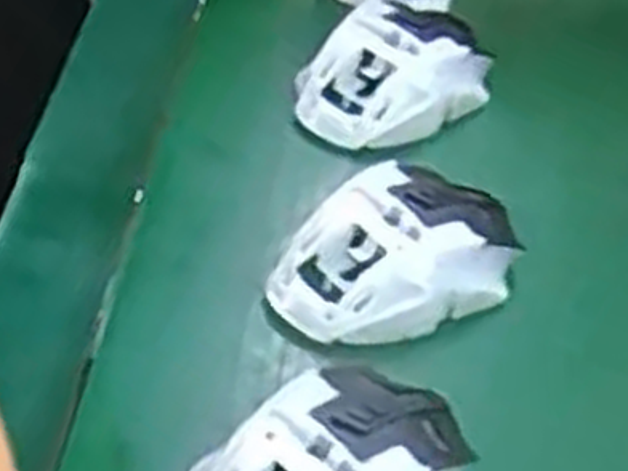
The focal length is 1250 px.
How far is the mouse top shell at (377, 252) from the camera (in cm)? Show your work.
Edges: (282, 254), (521, 252)
Actual size ~ 9.8 cm
Size in the image = sqrt((521 - 282)**2 + (254 - 252)**2) = 239 px
Depth = focal length * actual size / size in the image = 1250 * 9.8 / 239 = 51.3 cm
